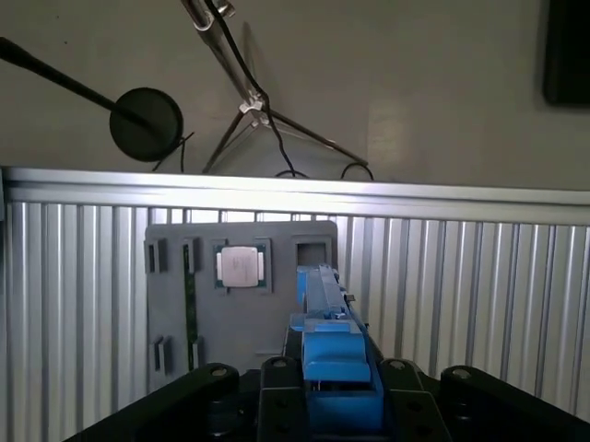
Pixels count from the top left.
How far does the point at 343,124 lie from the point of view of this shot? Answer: 118.2 cm.
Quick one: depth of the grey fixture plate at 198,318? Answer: 39.2 cm.
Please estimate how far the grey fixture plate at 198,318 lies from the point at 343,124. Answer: 93.5 cm.
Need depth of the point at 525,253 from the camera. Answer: 39.1 cm.
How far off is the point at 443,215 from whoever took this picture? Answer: 39.1 cm.
